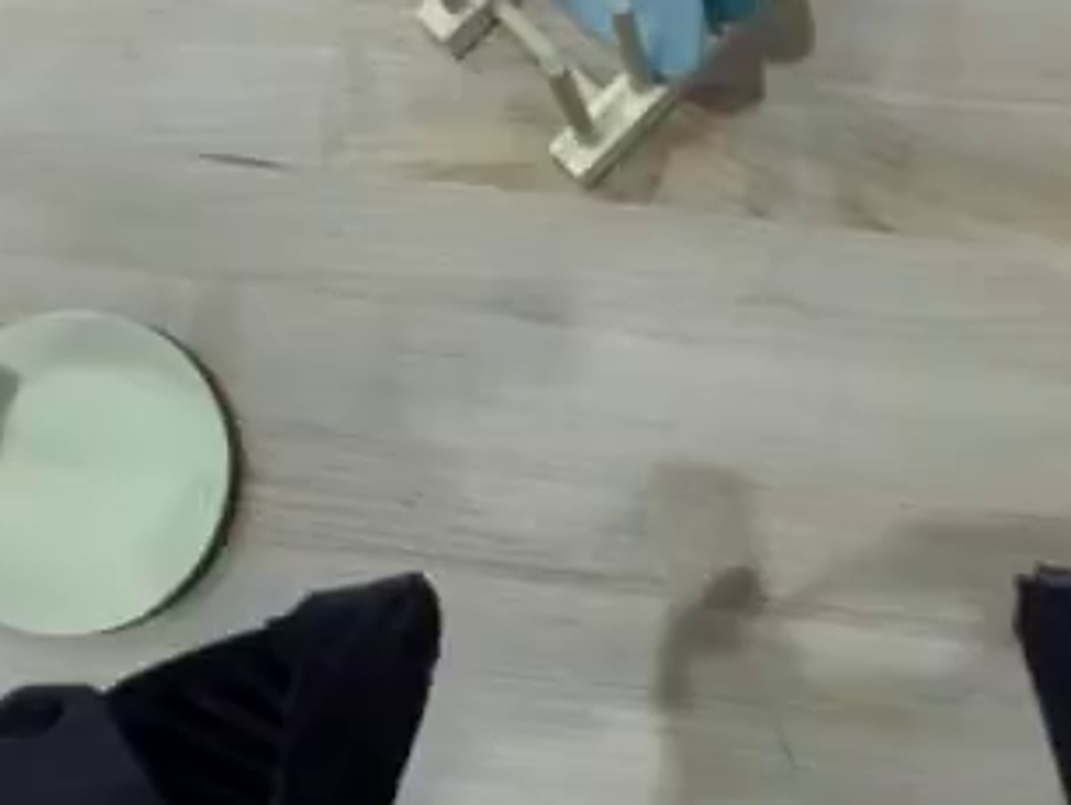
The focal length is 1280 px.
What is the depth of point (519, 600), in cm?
44.3
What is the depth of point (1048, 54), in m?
0.44
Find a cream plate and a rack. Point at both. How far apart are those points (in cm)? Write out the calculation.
Cream plate: at (75, 474), depth ≈ 45.6 cm
Rack: at (621, 120), depth ≈ 43.7 cm
Gap across the image ≈ 23.0 cm
Depth gap = 45.6 - 43.7 = 1.9 cm
Total distance = √(gap across the image² + depth gap²) = √(23.0² + 1.9²) = 23.1 cm
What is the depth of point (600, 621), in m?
0.44
